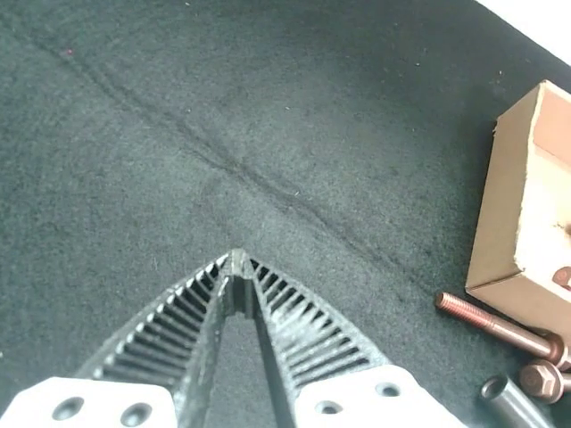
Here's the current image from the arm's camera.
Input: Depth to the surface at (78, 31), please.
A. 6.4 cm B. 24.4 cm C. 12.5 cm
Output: B
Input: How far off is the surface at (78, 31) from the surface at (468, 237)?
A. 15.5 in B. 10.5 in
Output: B
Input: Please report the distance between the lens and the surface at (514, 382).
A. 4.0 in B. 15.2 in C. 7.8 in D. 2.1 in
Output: C
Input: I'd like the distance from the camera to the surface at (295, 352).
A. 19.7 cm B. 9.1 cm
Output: B
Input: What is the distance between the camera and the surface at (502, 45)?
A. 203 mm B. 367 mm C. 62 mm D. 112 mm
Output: B
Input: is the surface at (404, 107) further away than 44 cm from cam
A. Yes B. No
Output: B
